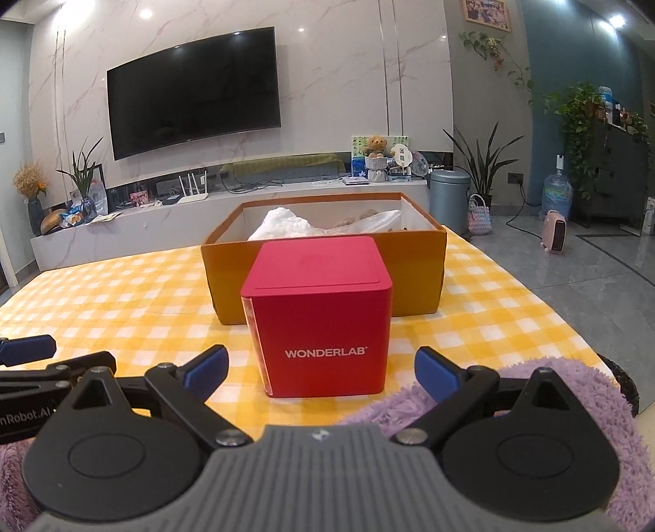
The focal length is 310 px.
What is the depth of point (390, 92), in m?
1.70
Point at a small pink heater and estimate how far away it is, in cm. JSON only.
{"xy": [553, 235], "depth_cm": 139.8}
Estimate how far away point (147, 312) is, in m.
0.41
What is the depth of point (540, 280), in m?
1.21
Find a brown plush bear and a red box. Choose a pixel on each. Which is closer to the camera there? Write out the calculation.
Brown plush bear: at (376, 145), depth ≈ 180.6 cm
Red box: at (317, 298), depth ≈ 22.4 cm
Compare the depths: 22.4 < 180.6
Closer to the camera: red box
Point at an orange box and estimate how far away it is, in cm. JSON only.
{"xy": [412, 252], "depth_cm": 34.2}
